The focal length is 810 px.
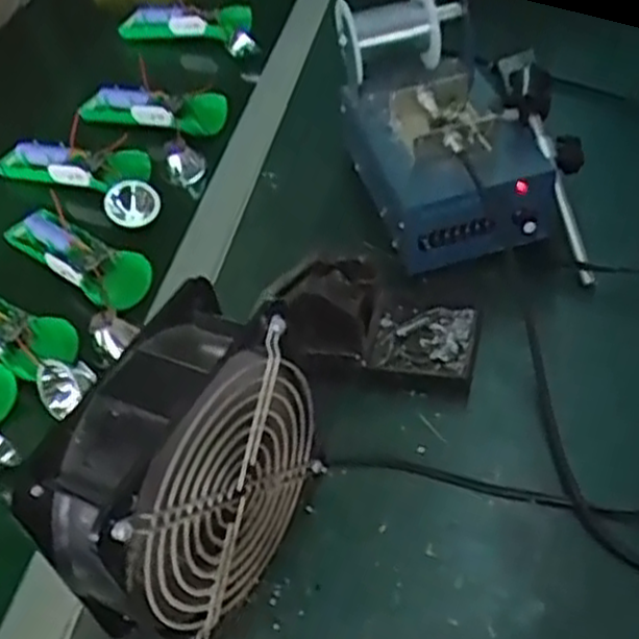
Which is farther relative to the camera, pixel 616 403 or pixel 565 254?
pixel 616 403

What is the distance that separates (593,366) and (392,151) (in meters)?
0.25

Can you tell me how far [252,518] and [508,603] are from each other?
0.14 meters

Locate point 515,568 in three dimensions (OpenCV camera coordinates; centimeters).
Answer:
(10.3, 13.1, 42.4)

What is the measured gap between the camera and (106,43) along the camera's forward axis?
849 millimetres

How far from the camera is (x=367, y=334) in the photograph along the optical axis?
50.0 cm

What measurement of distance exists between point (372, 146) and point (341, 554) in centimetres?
25.1

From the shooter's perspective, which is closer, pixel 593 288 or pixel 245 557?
pixel 245 557

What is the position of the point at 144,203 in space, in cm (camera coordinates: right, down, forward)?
(-12.7, -8.4, 59.6)

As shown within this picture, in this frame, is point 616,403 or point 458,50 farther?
point 616,403

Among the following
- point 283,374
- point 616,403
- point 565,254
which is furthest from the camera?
point 616,403

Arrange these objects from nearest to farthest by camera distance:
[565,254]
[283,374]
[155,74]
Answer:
1. [283,374]
2. [565,254]
3. [155,74]

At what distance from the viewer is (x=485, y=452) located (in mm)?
472

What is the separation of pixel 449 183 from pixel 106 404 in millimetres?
249

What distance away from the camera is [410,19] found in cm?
47.2

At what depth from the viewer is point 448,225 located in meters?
0.54

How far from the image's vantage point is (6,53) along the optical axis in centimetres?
82.5

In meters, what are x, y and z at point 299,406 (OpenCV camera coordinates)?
(-0.010, 0.044, 0.416)

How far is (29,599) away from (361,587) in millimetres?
179

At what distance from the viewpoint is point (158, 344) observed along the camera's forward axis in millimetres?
366

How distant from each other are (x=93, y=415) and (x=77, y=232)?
0.28m

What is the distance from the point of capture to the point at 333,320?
1.597ft

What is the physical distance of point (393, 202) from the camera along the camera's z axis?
1.747 ft
